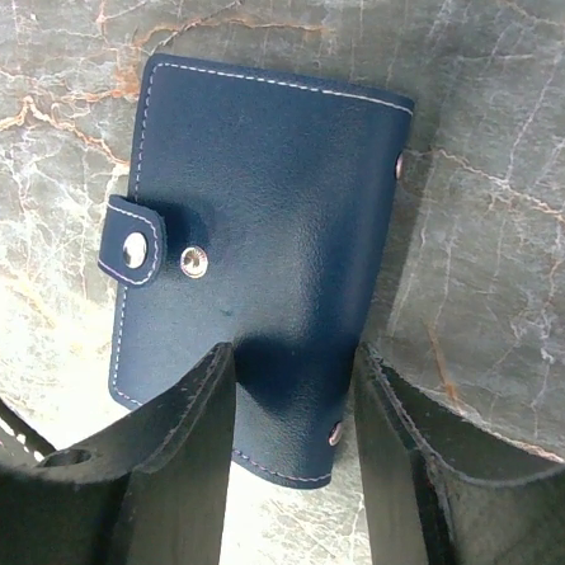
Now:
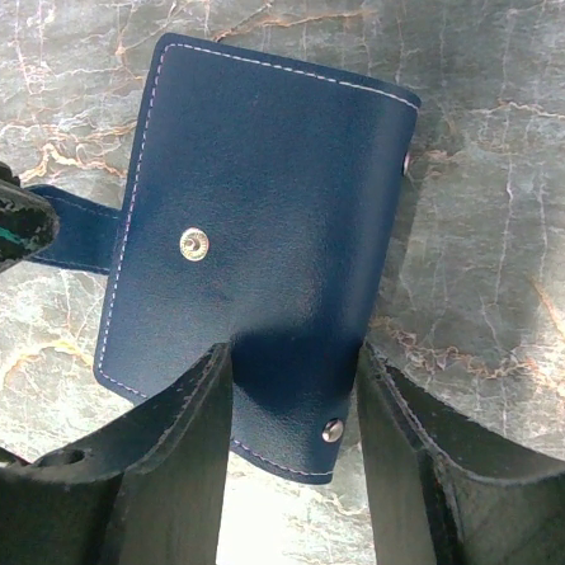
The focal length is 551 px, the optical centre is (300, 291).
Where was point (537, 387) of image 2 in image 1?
hidden
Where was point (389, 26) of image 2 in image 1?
[343, 47]
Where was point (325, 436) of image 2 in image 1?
moved
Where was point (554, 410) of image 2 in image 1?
hidden
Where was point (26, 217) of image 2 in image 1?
moved
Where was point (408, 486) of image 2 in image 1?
on the gripper
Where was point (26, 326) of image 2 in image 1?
out of view
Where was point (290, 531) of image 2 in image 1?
hidden
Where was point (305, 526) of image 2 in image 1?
hidden
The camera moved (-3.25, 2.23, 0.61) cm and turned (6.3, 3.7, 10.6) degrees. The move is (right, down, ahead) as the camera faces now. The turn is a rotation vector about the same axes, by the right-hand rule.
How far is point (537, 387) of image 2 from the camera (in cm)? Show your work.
Same point in image 1: hidden, so can't triangulate
Estimated depth ≈ 14.1 cm
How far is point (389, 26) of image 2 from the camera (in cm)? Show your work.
Same point in image 1: (343, 47)
Lens distortion: small
Without the rotation = (343, 47) rotated by (-6.3, -3.7, -10.6) degrees = (268, 116)
Shift in x = 268 - 389 = -121 px
Pixels from centre = 268 - 300 = -32 px
Depth = (focal length · move right - pixels from centre · move ahead) / shift = (551 · (-3.25) - (-32) · 0.61) / (-121) = (-1790.75 - (-19.52)) / (-121) = -1771.23 / (-121) = 14.6 cm
